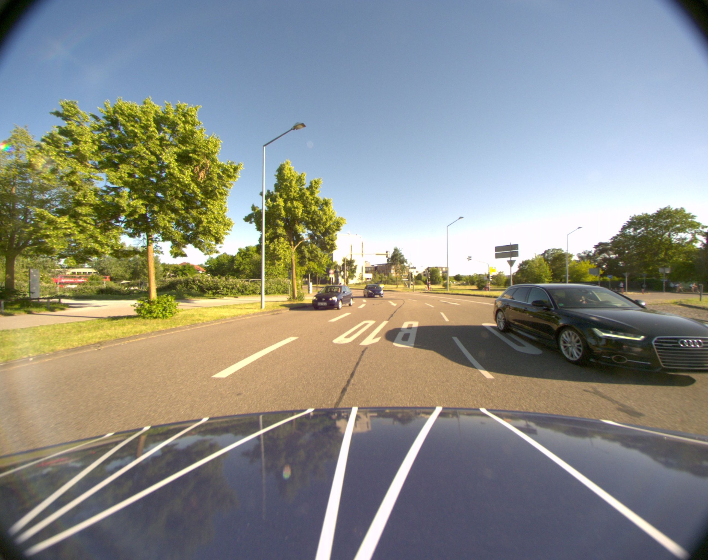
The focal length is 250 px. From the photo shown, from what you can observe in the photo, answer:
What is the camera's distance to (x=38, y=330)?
8.44 m

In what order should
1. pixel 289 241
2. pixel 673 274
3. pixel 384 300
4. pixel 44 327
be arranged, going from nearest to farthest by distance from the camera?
pixel 44 327
pixel 289 241
pixel 384 300
pixel 673 274

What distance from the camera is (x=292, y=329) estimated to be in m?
9.10

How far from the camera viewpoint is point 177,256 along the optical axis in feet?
39.0

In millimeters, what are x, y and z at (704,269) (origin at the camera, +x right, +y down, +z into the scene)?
(64961, -2406, 46332)

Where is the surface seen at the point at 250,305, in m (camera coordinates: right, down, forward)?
(-7.39, 1.57, 17.46)

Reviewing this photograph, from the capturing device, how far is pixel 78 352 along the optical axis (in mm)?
5898

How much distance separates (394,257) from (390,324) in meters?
56.3

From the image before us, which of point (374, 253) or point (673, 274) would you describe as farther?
point (673, 274)

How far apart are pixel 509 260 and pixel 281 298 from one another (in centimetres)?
2173

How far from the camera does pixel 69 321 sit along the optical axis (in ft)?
33.2

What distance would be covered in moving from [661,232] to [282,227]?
93.1 metres

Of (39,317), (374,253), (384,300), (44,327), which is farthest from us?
(374,253)

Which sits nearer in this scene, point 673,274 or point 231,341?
point 231,341

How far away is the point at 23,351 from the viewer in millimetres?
5967

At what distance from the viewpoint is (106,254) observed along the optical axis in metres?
8.08

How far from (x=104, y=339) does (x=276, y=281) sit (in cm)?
2464

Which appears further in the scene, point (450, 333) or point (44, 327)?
point (44, 327)

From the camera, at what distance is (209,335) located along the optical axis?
808 centimetres

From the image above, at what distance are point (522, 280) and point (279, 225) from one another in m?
49.6

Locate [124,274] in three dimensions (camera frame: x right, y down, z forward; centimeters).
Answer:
(-6611, -234, 7105)

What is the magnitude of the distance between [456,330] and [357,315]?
5.22m

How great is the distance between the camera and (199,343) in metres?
6.94
